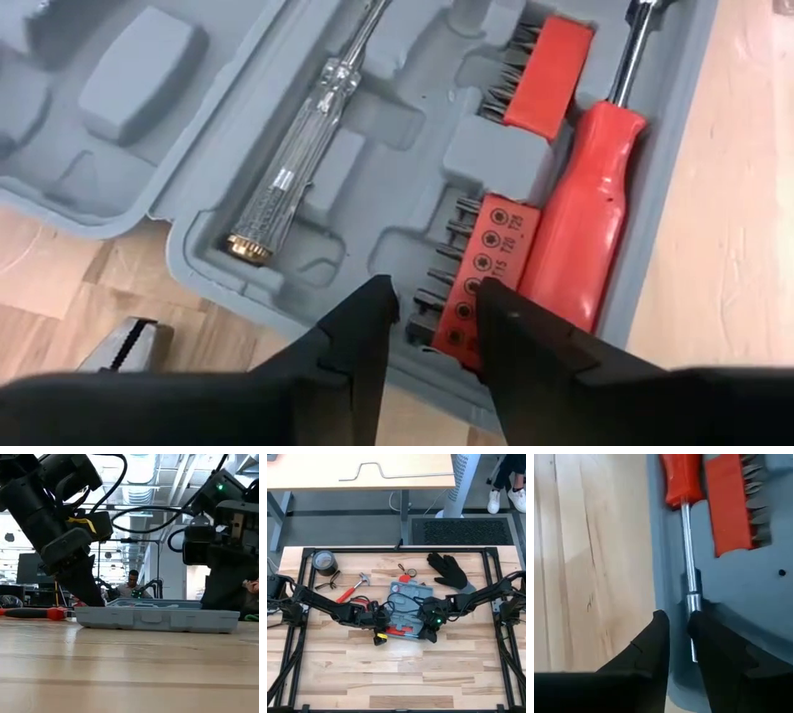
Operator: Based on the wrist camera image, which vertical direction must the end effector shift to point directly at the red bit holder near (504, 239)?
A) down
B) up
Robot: B
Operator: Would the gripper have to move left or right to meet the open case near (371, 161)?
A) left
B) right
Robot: A
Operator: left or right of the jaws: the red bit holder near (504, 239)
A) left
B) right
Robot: B
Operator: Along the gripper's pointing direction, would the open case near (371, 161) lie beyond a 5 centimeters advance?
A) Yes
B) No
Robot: B
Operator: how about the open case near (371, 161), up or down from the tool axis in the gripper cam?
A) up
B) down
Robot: A
